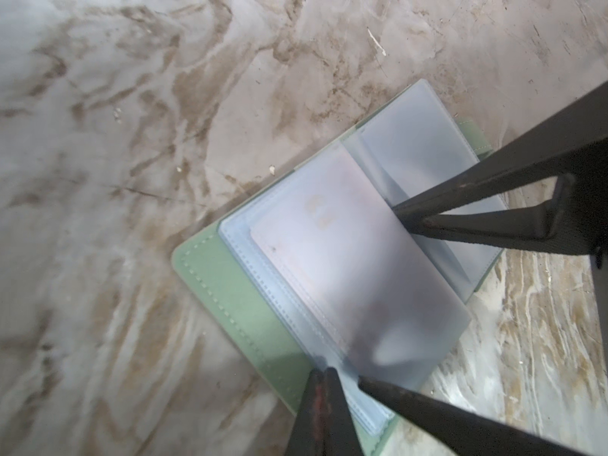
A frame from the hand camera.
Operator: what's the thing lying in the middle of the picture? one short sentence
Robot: It looks like an open wallet or card holder with clear plastic sleeves and a stitched edge.
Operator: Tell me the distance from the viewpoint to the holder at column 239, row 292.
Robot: Close to 93 millimeters.
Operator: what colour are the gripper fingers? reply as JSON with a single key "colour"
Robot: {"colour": "black"}
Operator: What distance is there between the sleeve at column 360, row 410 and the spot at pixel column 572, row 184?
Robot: Close to 102 millimeters.
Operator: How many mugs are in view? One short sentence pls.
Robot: There are no mugs in view.
